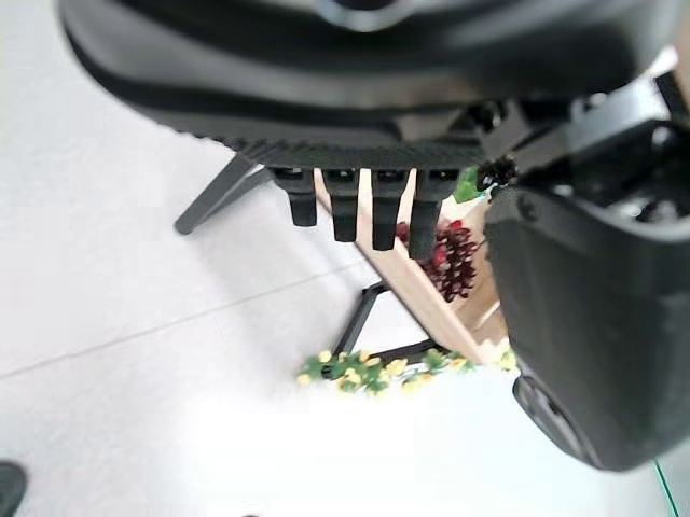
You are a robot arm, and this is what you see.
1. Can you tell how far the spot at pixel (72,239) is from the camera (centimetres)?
47.1 cm
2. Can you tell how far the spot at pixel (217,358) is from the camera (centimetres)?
56.8 cm
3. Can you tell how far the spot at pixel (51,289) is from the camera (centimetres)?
43.7 cm
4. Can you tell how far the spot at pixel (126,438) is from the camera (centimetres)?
44.6 cm
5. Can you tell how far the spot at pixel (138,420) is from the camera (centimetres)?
46.2 cm
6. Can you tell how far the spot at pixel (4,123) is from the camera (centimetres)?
45.0 cm
